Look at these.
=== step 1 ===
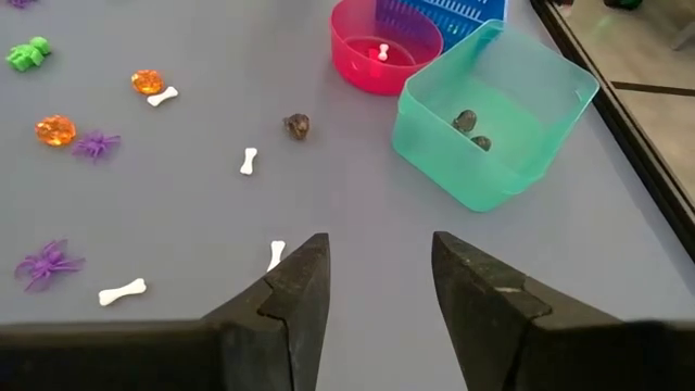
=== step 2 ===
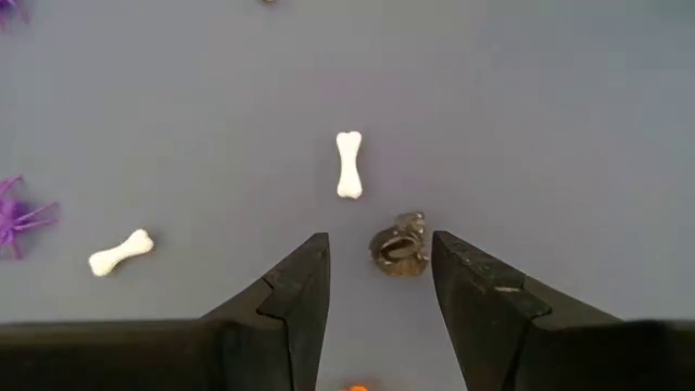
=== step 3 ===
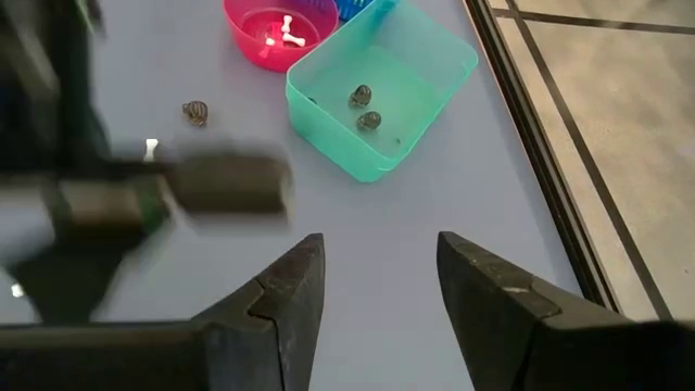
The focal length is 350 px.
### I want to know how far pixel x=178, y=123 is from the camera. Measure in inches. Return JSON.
{"result_in": 12.9}

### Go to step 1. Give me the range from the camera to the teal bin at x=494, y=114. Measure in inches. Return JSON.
{"result_in": 15.1}

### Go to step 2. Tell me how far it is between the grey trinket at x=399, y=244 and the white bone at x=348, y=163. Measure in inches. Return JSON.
{"result_in": 1.4}

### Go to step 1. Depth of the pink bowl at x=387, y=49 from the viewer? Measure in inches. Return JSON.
{"result_in": 15.7}

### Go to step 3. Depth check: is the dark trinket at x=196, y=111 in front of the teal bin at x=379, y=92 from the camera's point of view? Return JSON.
{"result": true}

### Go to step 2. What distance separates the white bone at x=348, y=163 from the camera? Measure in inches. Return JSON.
{"result_in": 5.2}

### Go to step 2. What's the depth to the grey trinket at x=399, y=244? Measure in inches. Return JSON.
{"result_in": 4.9}

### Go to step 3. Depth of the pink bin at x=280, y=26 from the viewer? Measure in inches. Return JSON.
{"result_in": 15.8}

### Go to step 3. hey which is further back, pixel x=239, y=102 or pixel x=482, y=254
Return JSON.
{"result": "pixel x=239, y=102"}

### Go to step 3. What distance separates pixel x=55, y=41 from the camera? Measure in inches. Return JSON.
{"result_in": 4.2}

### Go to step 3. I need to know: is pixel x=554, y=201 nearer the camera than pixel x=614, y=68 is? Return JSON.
{"result": true}

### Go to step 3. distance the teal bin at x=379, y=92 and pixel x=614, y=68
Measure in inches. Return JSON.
{"result_in": 87.9}

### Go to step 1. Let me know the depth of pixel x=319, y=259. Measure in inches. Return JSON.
{"result_in": 3.4}

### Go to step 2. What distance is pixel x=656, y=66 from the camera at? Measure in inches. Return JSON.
{"result_in": 5.2}

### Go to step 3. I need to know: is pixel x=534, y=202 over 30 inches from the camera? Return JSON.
{"result": false}

